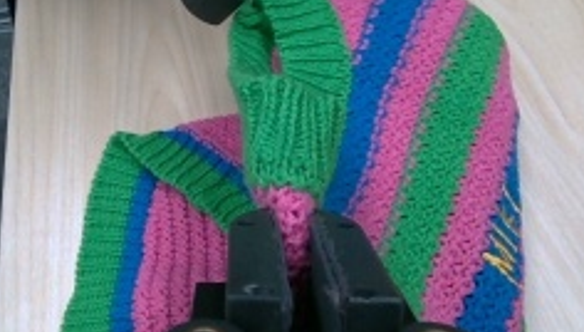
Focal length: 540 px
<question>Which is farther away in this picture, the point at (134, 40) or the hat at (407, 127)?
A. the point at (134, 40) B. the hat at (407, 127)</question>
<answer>A. the point at (134, 40)</answer>
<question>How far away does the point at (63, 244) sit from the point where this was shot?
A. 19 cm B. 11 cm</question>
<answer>A. 19 cm</answer>
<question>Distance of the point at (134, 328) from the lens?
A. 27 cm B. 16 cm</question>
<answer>B. 16 cm</answer>
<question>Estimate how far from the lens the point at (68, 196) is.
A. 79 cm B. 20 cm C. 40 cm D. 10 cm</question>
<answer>B. 20 cm</answer>
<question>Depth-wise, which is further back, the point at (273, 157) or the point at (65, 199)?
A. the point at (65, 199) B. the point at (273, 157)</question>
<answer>A. the point at (65, 199)</answer>
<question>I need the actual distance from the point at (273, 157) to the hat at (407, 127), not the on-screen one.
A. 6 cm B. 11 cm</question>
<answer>A. 6 cm</answer>
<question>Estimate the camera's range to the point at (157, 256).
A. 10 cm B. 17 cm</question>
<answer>B. 17 cm</answer>
